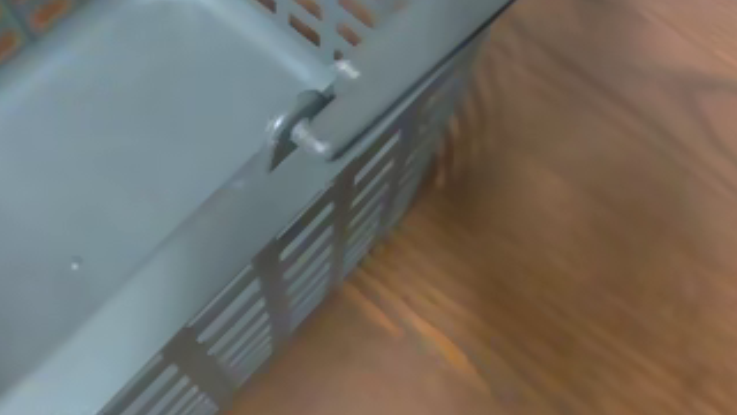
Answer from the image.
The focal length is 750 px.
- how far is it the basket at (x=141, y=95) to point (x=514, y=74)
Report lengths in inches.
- about 9.4 in
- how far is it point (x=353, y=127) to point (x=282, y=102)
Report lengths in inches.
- about 12.2 in
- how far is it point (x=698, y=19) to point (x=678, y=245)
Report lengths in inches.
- about 7.1 in
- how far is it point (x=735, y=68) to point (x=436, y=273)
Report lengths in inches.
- about 10.4 in
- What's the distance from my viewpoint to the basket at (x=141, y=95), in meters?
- about 0.459 m
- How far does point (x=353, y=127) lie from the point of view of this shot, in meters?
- about 0.161 m
